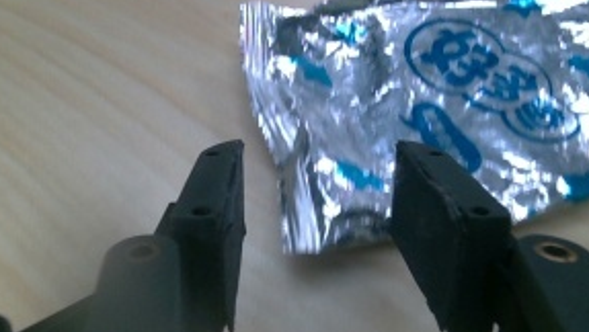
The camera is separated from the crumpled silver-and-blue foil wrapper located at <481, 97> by 6.1 inches.
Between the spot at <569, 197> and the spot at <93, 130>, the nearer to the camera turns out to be the spot at <569, 197>.
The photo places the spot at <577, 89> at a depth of 6.0 inches.
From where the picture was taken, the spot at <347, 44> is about 6.9 inches away.
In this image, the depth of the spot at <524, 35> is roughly 6.6 inches.
